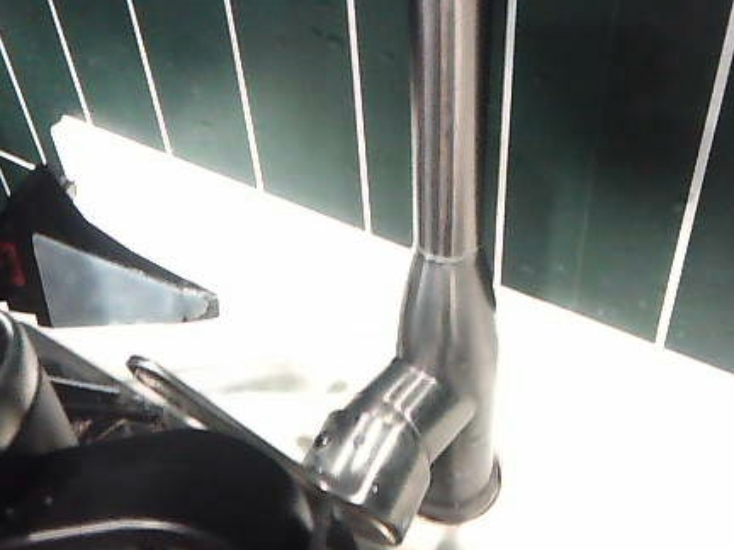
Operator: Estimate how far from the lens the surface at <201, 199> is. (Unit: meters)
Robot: 0.47 meters
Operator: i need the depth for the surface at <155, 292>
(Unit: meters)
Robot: 0.27 meters
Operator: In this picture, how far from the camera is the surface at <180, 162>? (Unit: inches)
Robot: 19 inches
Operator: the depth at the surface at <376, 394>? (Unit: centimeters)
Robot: 29 centimeters
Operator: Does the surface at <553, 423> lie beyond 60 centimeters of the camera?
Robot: no
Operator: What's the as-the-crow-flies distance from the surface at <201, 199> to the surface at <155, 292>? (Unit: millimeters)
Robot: 211 millimeters
